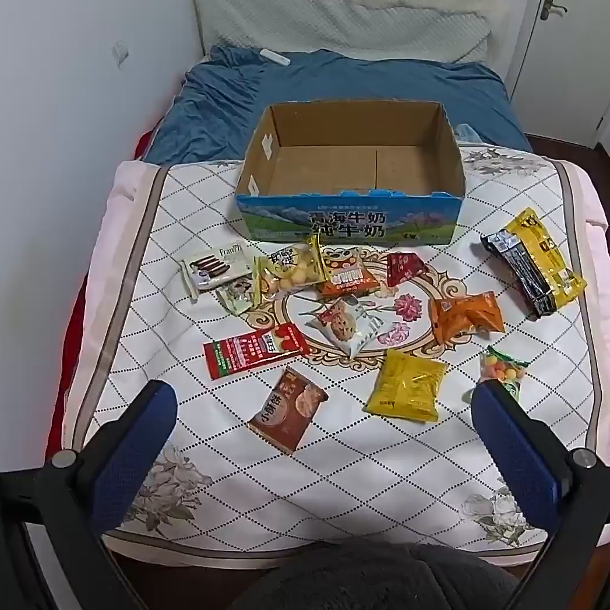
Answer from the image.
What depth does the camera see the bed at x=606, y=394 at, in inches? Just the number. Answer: 16.1
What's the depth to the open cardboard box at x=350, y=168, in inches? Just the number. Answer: 24.5
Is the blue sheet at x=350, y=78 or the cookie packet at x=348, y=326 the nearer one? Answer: cookie packet
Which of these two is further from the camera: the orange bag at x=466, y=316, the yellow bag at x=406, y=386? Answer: orange bag
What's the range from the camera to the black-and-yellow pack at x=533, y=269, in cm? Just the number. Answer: 49.1
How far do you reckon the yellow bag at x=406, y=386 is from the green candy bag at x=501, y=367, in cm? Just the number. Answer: 15.2
